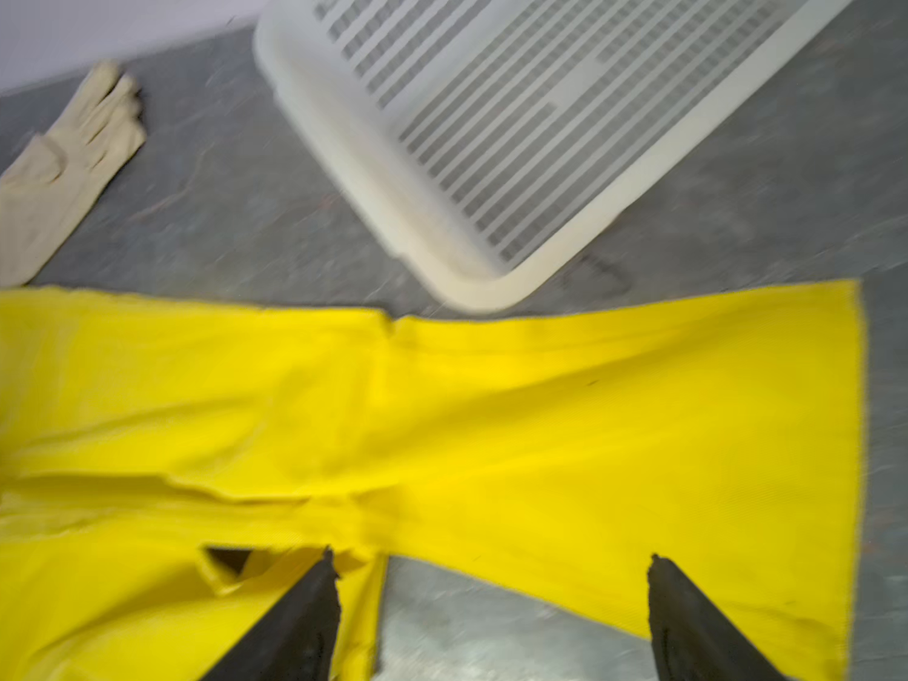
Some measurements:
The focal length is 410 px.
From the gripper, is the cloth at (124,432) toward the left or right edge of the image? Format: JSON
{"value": "left"}

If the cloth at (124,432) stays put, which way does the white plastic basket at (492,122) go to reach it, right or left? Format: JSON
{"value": "left"}

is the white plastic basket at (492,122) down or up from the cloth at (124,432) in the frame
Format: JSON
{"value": "up"}

